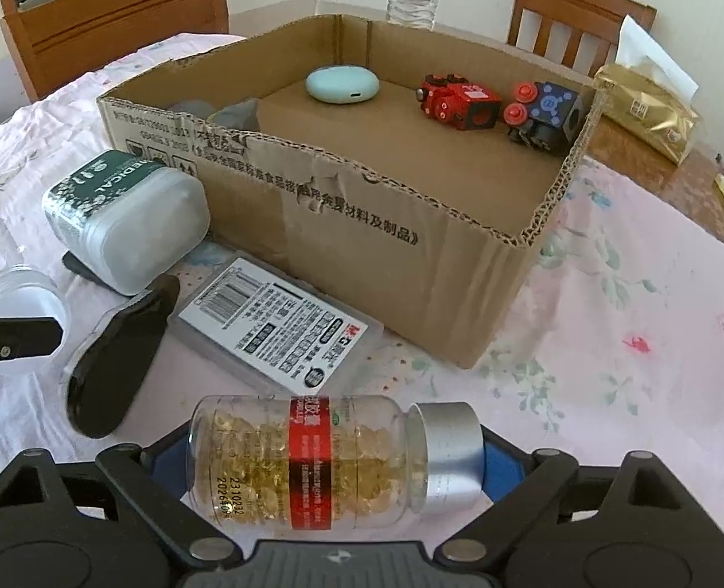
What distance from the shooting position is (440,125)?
1.025ft

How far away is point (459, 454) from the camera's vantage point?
0.11 m

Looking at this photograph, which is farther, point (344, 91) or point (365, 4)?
point (365, 4)

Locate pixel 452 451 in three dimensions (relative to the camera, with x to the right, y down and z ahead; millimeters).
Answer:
(25, 42, 108)

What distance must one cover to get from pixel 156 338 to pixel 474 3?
1.33 meters

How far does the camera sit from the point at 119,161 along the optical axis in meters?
0.20

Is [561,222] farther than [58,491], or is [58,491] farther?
[561,222]

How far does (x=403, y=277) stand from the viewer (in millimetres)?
162

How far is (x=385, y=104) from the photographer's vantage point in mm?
329

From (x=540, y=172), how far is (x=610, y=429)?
0.18 metres

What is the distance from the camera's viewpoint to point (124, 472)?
71mm

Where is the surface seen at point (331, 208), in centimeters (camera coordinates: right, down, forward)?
(-1.1, -3.3, 16.0)

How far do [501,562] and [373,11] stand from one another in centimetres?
78.1

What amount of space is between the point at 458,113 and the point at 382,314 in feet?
0.63

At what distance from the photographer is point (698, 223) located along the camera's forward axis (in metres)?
0.30

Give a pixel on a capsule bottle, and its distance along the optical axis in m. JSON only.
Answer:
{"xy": [330, 460], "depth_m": 0.106}

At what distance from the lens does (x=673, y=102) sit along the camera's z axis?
0.34 m

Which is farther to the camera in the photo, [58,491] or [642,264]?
[642,264]
